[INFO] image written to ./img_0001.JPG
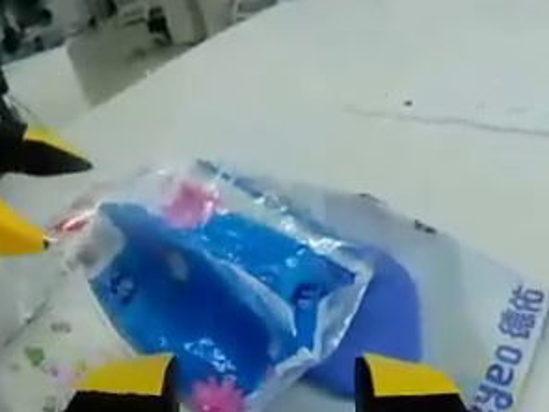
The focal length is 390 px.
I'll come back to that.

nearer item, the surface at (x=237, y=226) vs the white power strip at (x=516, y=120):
The surface at (x=237, y=226)
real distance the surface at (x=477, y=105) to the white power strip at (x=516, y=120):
5 cm
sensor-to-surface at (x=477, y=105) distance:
35 cm
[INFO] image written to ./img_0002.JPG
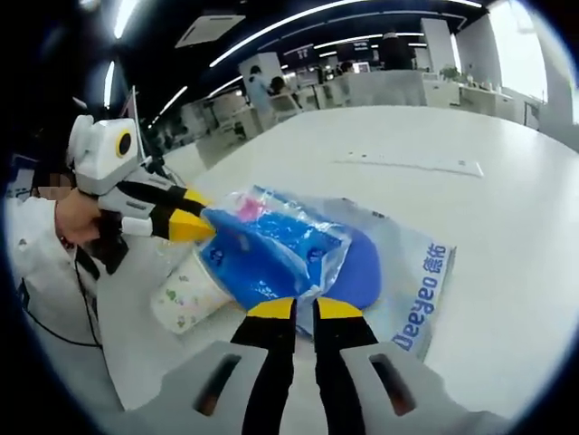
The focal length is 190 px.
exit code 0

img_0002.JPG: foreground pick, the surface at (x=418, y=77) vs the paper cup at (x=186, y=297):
The paper cup at (x=186, y=297)
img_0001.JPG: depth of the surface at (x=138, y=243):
21 cm
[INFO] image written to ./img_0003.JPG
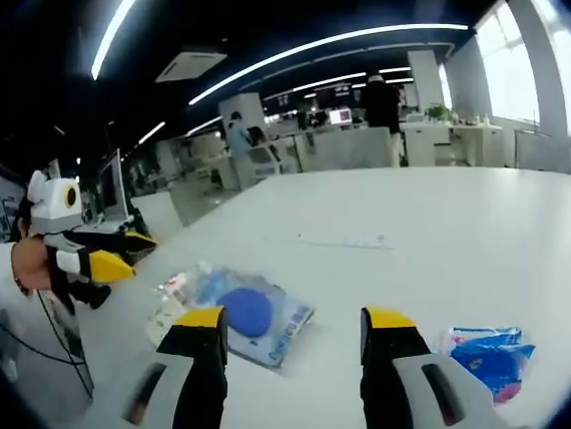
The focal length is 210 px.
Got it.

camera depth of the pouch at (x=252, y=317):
29 cm
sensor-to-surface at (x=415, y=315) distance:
23 cm
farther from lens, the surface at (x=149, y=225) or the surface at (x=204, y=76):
The surface at (x=204, y=76)
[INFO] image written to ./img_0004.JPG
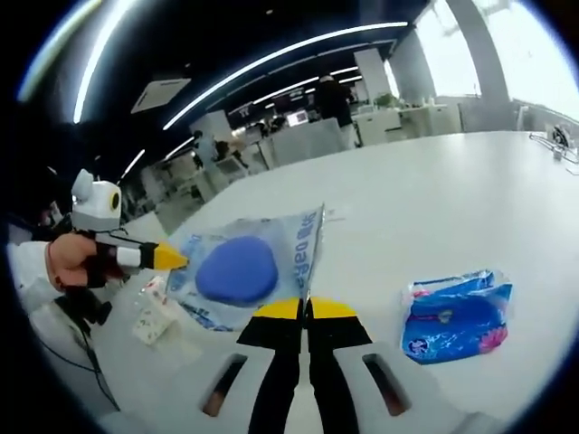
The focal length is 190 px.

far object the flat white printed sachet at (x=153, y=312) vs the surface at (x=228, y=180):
The surface at (x=228, y=180)
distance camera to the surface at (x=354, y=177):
57 cm
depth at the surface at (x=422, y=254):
24 cm
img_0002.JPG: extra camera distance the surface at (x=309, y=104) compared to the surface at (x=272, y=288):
303 cm
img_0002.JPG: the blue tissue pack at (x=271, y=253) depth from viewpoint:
15 cm
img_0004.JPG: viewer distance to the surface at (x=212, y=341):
21 cm
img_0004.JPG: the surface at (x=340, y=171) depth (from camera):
66 cm
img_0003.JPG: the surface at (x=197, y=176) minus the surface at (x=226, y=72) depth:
140 cm
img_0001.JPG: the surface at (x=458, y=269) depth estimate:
17 cm
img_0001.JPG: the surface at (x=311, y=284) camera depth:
17 cm
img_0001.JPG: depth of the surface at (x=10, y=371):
16 cm
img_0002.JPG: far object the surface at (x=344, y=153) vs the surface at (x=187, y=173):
The surface at (x=187, y=173)
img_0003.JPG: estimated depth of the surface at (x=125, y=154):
403 cm
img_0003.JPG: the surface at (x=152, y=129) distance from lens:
438 cm
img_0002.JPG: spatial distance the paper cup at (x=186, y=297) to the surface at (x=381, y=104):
113 cm
